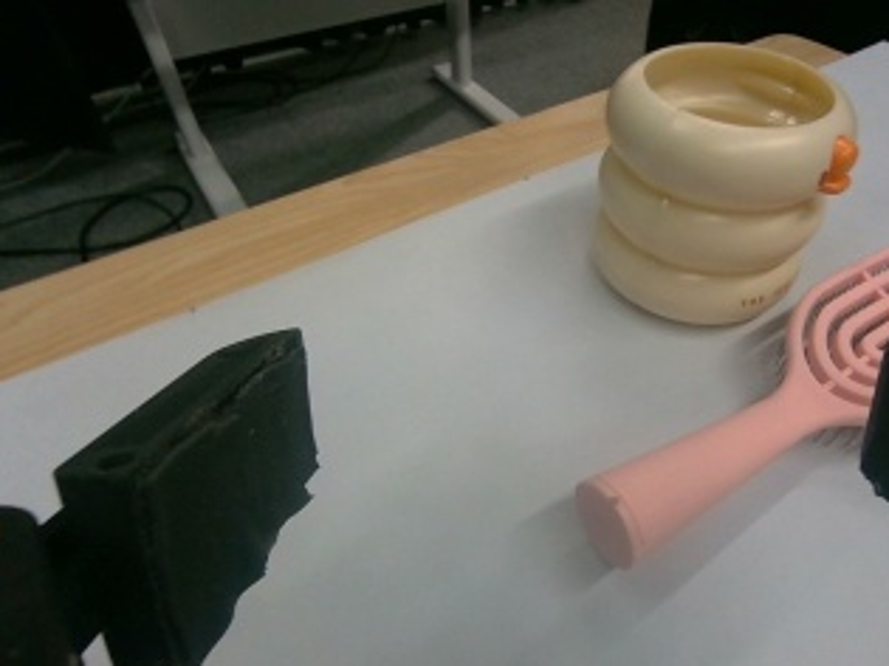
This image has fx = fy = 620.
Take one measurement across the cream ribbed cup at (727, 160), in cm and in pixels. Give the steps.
True size ~ 12.6 cm
Edge pixels: (707, 326), (742, 46)
Size in the image = sqrt((742 - 707)**2 + (326 - 46)**2) = 282 px
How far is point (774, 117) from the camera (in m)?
0.266
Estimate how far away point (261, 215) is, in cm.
37.5
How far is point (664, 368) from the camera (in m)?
0.272
